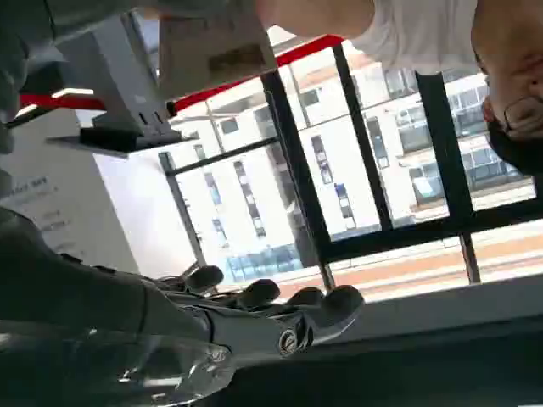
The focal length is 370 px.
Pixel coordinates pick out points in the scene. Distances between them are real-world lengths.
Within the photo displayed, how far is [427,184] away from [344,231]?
0.75 m

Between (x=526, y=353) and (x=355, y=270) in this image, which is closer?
(x=526, y=353)

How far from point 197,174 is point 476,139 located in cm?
242.2

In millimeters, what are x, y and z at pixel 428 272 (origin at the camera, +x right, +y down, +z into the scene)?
(1251, 552, 2949)

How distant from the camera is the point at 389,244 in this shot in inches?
118.19

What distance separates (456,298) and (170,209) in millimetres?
2480

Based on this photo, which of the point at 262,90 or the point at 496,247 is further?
the point at 262,90

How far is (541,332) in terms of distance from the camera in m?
2.39

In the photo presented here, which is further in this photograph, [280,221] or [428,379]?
[280,221]

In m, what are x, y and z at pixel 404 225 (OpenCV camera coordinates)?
(1.078, 0.177, 3.015)

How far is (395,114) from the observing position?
3.00m

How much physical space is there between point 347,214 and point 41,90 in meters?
2.58

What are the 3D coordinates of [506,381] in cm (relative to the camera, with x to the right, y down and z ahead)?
(152.8, 115.6, 240.0)

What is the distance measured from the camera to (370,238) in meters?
3.06

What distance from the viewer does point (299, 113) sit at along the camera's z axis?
322.3cm

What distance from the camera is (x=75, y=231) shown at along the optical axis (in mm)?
2766

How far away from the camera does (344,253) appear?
312.0cm

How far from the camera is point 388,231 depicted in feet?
9.93

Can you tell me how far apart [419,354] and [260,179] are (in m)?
1.96

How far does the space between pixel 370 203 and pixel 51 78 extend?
2654 mm

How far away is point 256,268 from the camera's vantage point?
357.1 cm
